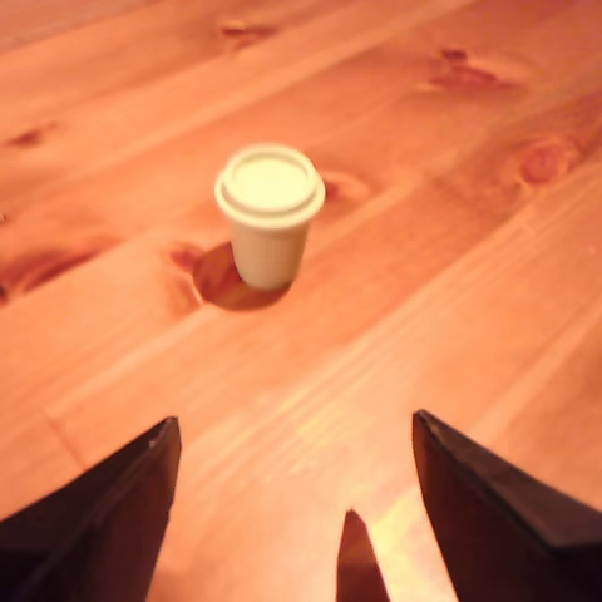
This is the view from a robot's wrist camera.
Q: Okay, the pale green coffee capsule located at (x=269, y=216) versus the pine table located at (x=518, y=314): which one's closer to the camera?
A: The pale green coffee capsule, it seems.
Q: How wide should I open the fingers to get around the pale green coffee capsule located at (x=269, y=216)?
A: Roughly 0.033 m.
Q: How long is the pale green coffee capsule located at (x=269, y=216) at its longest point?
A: Looks like 0.049 m.
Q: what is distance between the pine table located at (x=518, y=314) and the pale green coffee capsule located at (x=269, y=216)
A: Best guess: 0.099 m.
